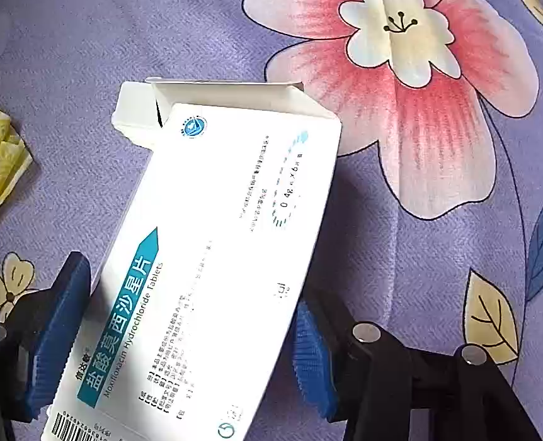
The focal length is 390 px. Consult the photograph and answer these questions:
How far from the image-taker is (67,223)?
14.5 centimetres

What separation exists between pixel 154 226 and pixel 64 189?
0.065m

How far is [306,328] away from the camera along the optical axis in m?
0.096

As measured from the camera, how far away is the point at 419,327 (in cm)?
15.0

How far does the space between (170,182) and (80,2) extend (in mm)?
125

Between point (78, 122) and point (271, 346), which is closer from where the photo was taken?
point (271, 346)

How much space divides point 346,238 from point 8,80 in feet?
0.573

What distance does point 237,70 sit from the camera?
0.157 m

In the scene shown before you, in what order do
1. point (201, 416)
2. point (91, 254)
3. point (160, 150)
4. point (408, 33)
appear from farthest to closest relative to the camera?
point (408, 33), point (91, 254), point (160, 150), point (201, 416)

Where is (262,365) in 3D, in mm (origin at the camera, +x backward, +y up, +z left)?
(-95, -37, 1)

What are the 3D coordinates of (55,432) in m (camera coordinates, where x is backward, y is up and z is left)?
(-0.094, -0.070, 0.061)

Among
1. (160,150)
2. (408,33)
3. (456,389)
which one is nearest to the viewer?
(456,389)

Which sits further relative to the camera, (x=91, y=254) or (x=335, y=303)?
(x=91, y=254)

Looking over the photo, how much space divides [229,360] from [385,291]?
79mm

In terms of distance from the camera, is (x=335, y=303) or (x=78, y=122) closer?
(x=335, y=303)

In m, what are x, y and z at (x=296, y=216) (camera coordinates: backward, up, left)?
(-0.106, 0.001, -0.007)

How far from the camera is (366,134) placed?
0.158 metres

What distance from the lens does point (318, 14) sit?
6.45 inches

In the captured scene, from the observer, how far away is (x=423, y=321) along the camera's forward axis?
0.151m

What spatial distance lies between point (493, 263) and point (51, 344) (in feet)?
0.561

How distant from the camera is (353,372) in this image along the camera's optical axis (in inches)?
3.16

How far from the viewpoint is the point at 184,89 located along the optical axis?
12.2 cm

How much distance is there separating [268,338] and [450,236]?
0.100 m
